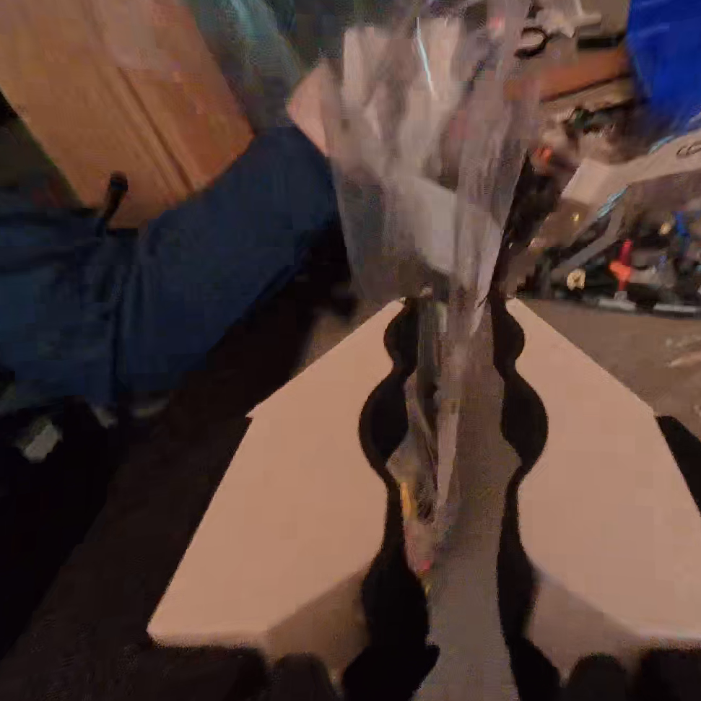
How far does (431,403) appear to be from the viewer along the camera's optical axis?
0.17 m

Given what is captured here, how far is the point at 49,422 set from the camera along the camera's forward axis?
77.6cm

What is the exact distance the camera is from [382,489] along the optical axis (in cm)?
8.1

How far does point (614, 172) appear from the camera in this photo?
16.07 inches

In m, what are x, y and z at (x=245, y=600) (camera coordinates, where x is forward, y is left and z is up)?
(0.069, 0.011, -0.028)

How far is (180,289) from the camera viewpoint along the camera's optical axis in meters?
0.44

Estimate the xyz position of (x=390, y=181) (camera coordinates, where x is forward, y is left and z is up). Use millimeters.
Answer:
(149, -12, 43)

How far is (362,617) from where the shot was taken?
0.234 feet

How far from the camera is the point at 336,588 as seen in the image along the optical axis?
69 millimetres

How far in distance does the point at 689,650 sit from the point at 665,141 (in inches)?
16.37

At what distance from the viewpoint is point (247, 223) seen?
16.94 inches

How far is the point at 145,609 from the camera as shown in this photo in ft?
0.23

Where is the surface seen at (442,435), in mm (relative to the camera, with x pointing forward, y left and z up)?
(174, -29, -26)
